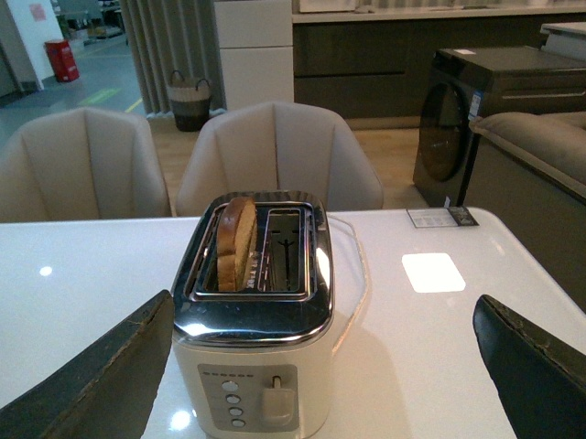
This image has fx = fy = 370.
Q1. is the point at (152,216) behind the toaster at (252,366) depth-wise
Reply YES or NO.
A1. YES

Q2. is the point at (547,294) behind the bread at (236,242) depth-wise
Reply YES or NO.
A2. YES

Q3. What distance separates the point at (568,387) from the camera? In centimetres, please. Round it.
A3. 7

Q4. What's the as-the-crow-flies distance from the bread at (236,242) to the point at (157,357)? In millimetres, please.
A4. 261

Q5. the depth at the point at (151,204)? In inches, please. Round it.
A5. 35

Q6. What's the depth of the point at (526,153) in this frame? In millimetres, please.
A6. 1324

